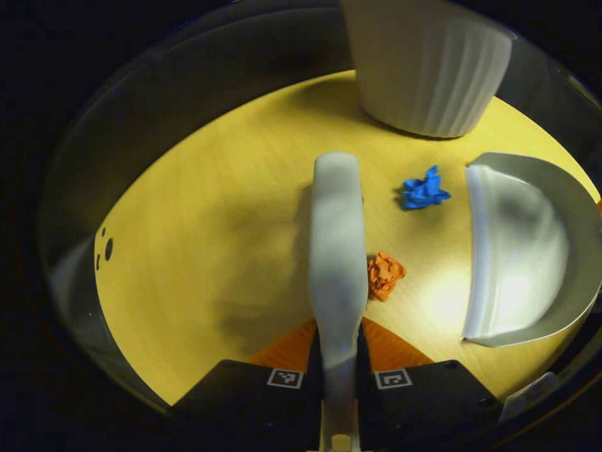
I'd like the distance from the camera to the spot at x=283, y=256. Give it in m.

0.181

I'd like the distance from the camera to the spot at x=327, y=125. Give it in m.

0.238

I'd like the distance from the camera to the spot at x=378, y=375. Give it in m.

0.060

I'd like the distance from the camera to the spot at x=229, y=315. Give it in m.

0.172

I'd like the distance from the camera to the spot at x=266, y=191. Give it in m.

0.215

I'd like the distance from the camera to the spot at x=379, y=224. Give it in m.

0.168

What's the z-distance of the spot at x=369, y=334 from the camera in m?

0.102

I want to know how far the spot at x=266, y=191 is from the spot at x=327, y=125. Give it in m.

0.133

